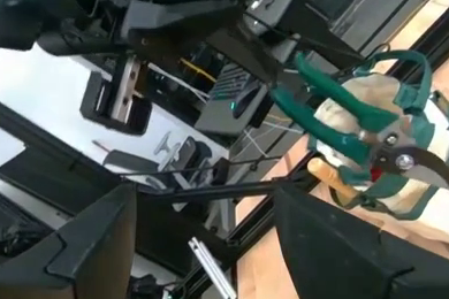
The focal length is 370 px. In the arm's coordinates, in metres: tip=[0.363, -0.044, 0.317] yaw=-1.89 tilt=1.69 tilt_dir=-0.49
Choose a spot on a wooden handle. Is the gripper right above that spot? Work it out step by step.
Wooden handle: pixel (321, 169)
Going straight down, the gripper lands: below the picture
Offset right in the picture ≈ 0.029 m
Offset up in the picture ≈ 0.260 m
Picture right, in the arm's axes = (cos(yaw), sin(yaw)) = (cos(-1.89), sin(-1.89)) = (-0.314, -0.949)
Picture up, in the arm's axes = (-sin(yaw), cos(yaw)) = (0.949, -0.314)
Move = offset right · picture right + offset up · picture up = 0.029 · (-0.314, -0.949) + 0.260 · (0.949, -0.314) = (0.238, -0.109) m
New position = tip + move = (0.363, -0.044) + (0.238, -0.109) = (0.601, -0.153) m
Distance to move = √(0.238² + (-0.109)²) = 0.262 m
Lined up (within 0.02 m)? 0.262 ≥ 0.02, so no
